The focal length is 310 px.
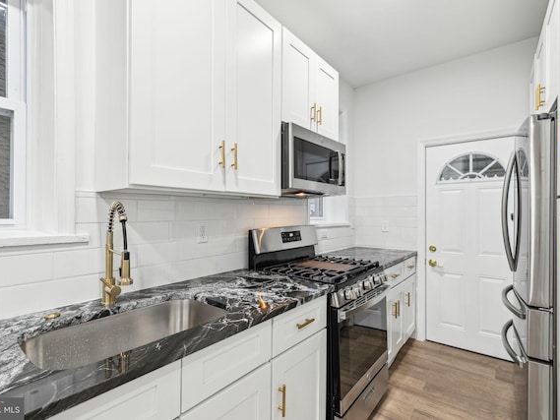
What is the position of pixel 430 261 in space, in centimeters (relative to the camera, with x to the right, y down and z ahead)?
(151, 51, 312)

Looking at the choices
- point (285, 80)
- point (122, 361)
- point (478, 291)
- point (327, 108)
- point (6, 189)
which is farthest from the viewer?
point (478, 291)

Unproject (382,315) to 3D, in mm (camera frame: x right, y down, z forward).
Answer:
(698, 721, 2115)

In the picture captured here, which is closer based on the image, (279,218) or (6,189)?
(6,189)

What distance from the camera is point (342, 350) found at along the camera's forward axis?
162cm

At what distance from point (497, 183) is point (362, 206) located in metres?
1.25

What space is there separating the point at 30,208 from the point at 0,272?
0.29 m

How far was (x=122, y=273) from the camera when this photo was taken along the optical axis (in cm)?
112

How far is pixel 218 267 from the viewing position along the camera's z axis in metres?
1.85

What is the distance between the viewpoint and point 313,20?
2347 mm

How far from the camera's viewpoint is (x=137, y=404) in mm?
792

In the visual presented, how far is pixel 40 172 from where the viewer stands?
4.05 feet

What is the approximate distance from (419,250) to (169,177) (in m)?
2.73

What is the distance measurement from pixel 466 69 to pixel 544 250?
7.29ft

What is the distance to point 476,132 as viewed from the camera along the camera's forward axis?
2.86m

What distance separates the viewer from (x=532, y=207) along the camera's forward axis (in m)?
1.42

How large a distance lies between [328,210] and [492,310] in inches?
68.1

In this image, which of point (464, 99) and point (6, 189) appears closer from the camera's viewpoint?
point (6, 189)

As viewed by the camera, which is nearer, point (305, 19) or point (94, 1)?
point (94, 1)

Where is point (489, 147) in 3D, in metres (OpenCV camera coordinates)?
(1.90, -0.57, 2.84)

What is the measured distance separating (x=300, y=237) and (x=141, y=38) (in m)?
1.65

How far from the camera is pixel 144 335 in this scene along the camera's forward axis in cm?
126

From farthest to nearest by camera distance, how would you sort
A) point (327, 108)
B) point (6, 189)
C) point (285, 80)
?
point (327, 108)
point (285, 80)
point (6, 189)
